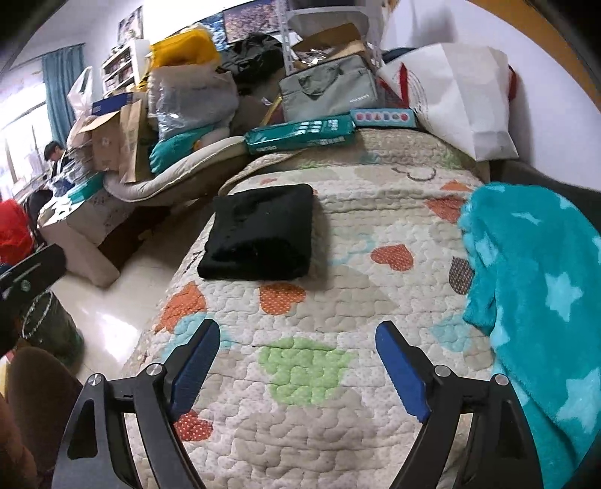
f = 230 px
Check: pixel (334,201) nearer than 60 cm to camera? (yes/no) Answer: Yes
Quick sanity check: pixel (270,145) more than 120 cm out from the camera? (yes/no) Answer: No
depth from camera for pixel (435,135)
Give it in cm. Number only. Answer: 53.4
In the actual world, pixel (435,135) is how far from pixel (484,240) in cm? Number only. Answer: 50.6
Am I right that pixel (203,415) is closer to the camera than pixel (447,314), or not? (yes/no) Answer: Yes
